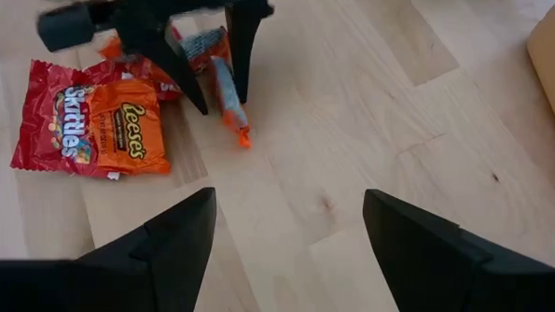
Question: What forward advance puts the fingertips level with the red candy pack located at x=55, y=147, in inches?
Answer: 4.2 in

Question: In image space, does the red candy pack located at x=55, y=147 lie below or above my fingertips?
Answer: Above

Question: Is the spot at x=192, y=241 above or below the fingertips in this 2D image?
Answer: Below

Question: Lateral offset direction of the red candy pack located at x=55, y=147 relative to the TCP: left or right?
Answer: Left

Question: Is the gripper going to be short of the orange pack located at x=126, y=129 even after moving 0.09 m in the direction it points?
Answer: Yes

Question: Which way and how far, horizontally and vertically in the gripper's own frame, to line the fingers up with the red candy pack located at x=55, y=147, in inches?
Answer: Left: 6.4 in / down: 0.9 in

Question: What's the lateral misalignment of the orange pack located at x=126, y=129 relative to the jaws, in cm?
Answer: Left: 11.4 cm

